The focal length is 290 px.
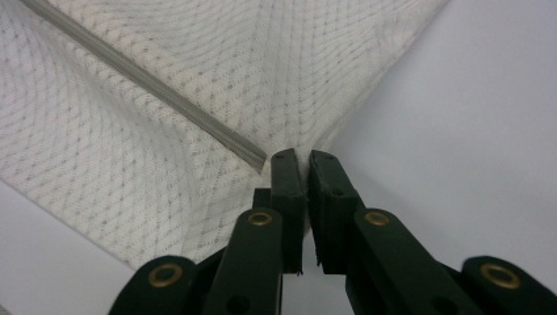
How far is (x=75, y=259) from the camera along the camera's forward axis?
0.448ft

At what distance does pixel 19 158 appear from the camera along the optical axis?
0.440 feet

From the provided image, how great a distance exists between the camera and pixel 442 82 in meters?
0.16

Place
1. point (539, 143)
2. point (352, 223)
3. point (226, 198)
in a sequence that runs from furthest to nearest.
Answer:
point (539, 143) → point (226, 198) → point (352, 223)

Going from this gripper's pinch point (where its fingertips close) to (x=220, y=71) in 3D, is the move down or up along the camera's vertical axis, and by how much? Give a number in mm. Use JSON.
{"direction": "up", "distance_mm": 51}

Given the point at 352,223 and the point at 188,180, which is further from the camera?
the point at 188,180

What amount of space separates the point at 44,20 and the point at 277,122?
0.14 meters

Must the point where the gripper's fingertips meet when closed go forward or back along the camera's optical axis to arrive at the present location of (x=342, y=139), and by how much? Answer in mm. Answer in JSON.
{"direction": "forward", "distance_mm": 40}

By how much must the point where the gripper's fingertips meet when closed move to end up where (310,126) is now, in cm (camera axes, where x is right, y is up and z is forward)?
(0.6, 2.0, 1.6)

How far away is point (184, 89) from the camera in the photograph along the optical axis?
14.3 cm

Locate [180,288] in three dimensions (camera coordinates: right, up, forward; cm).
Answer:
(-1.8, -2.5, 5.4)

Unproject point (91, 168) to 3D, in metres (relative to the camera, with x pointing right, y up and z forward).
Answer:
(-0.088, -0.005, 0.133)

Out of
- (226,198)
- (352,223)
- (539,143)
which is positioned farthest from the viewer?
(539,143)

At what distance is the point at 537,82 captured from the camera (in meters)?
0.16

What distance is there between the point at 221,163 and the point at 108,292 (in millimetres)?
82

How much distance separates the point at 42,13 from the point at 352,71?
169 millimetres

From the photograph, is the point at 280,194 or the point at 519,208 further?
the point at 519,208

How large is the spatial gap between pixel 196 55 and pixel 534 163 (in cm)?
19.0

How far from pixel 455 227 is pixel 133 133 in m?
0.17

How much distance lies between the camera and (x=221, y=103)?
0.455 feet

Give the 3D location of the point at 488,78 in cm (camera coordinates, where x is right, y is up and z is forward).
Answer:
(12.0, 4.5, 16.2)

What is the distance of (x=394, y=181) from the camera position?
0.487 feet

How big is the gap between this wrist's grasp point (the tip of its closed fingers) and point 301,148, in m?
0.01

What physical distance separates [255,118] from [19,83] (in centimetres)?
12.4

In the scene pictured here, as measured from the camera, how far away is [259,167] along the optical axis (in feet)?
0.42

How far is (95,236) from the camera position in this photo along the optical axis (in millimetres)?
125

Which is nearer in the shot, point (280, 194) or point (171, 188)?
point (280, 194)
